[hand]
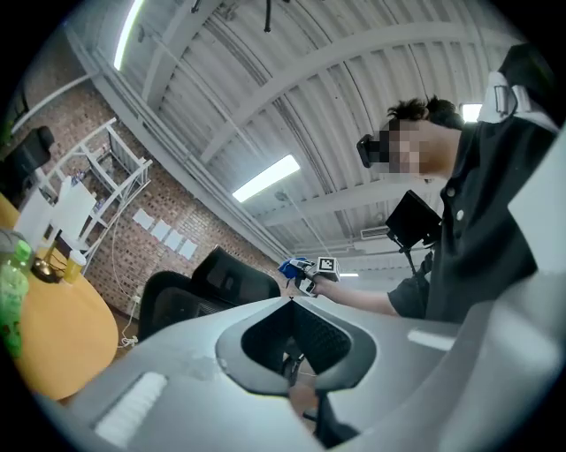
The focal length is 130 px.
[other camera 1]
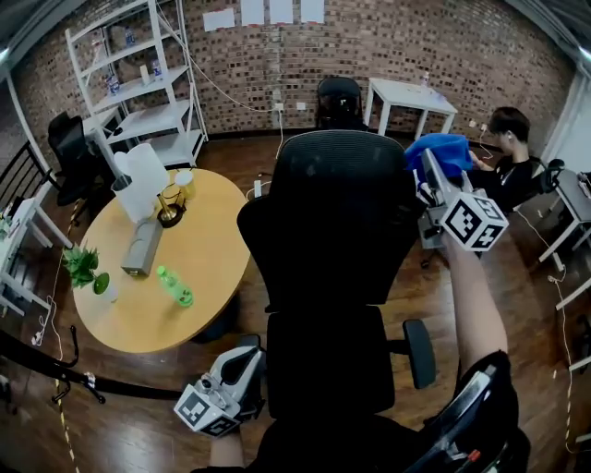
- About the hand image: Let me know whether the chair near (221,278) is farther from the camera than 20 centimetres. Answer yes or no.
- Yes
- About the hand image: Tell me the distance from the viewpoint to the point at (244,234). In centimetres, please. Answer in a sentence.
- The point at (244,234) sits about 295 centimetres away.
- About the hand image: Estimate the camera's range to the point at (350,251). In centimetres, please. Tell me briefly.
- 306 centimetres.
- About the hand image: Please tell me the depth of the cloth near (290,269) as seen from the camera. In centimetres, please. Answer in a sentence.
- The camera is 53 centimetres from the cloth near (290,269).
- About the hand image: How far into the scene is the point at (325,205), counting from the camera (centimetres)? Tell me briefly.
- 208 centimetres, roughly.
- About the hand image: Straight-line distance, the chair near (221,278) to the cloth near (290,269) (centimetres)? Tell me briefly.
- 27 centimetres or so.
